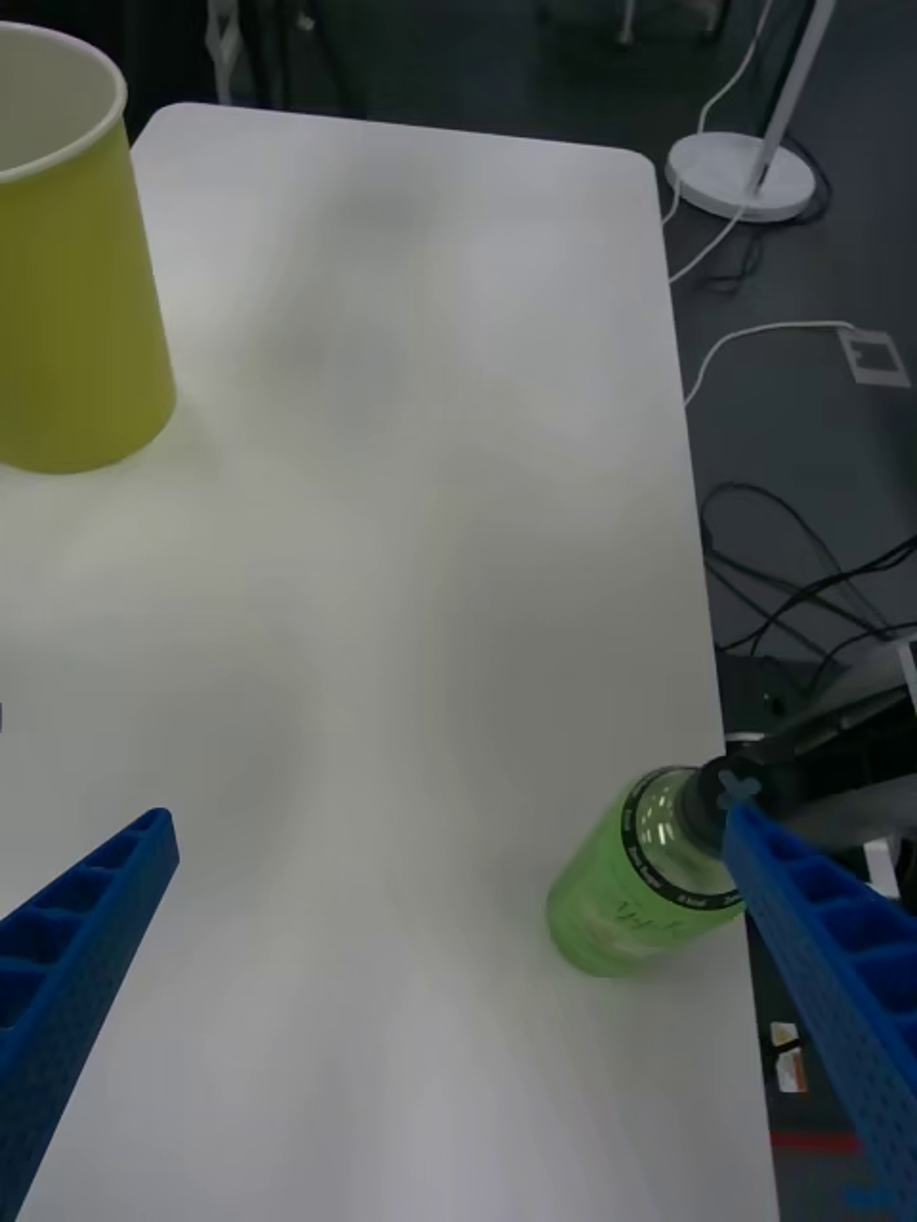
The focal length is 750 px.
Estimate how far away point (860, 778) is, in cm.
74.3
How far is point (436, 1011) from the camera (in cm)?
39.3
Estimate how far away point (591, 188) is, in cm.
85.6
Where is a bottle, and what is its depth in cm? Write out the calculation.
Pixel: (658, 867)
Edges: (605, 814), (676, 943)
Size in the image = √((676 − 605)² + (943 − 814)²) = 147 px
True size ≈ 5.8 cm
Distance = focal length × true size / size in the image = 750 × 5.8 / 147 = 29.6 cm
